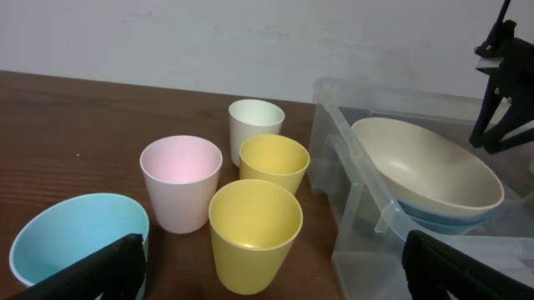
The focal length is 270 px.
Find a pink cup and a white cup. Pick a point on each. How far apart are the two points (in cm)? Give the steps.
Pink cup: pixel (180, 161), depth ≈ 29.5 cm
White cup: pixel (256, 116), depth ≈ 39.0 cm
Offset in the image plane ≈ 9.9 cm
Depth offset = 39.0 − 29.5 = 9.5 cm
Total distance = √(offset in the image plane² + depth offset²) = √(9.9² + 9.5²) = 13.7 cm
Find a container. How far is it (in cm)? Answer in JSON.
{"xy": [375, 224], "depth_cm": 19.8}
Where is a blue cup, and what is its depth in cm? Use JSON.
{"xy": [92, 219], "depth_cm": 20.9}
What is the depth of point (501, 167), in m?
0.460
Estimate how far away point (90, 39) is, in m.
0.512
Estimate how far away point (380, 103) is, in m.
0.387
